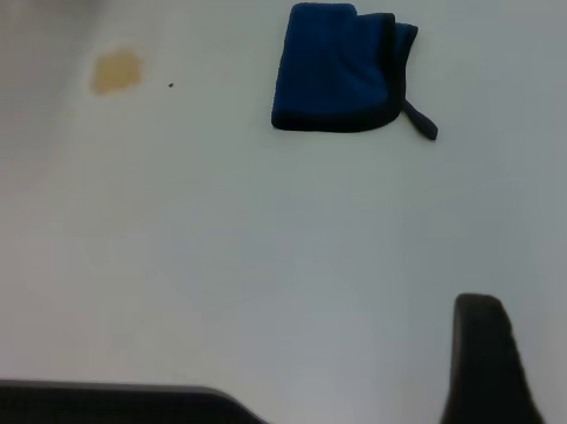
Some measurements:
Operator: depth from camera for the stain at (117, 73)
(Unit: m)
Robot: 0.599 m.
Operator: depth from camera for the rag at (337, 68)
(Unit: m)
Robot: 0.577 m.
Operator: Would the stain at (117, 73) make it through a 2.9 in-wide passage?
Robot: Yes.
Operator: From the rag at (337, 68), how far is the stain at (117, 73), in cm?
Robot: 18.6 cm.
